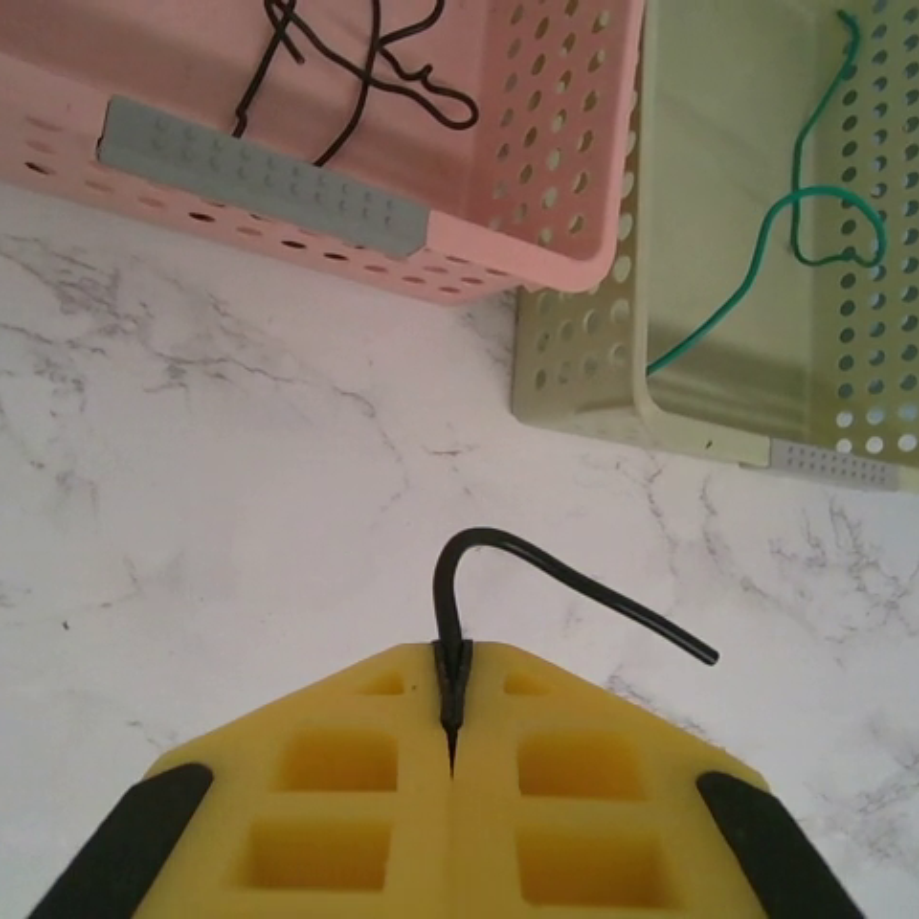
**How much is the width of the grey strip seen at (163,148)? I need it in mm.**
15 millimeters

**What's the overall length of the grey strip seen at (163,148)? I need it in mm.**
79 millimeters

